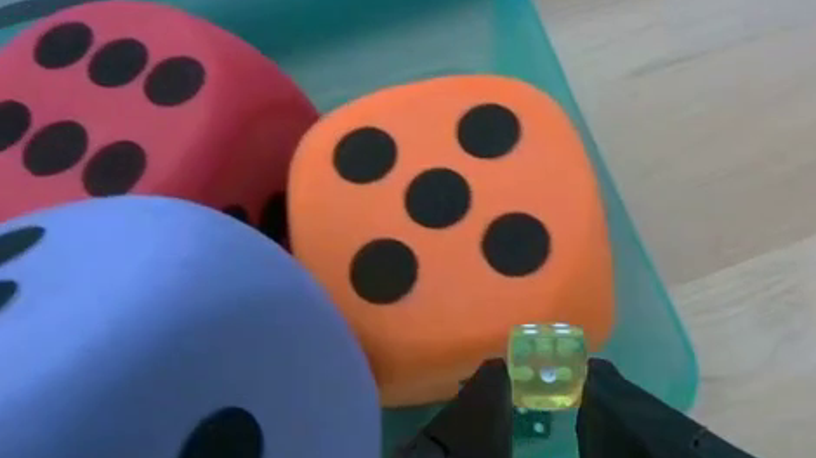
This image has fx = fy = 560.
grip width for the tiny yellow-green translucent die at 546,361: 1.4 cm
the red die at 87,111-the tiny yellow-green translucent die at 546,361 closer to camera: the tiny yellow-green translucent die
the red die at 87,111 to the orange die at 450,215 straight line: 10.0 cm
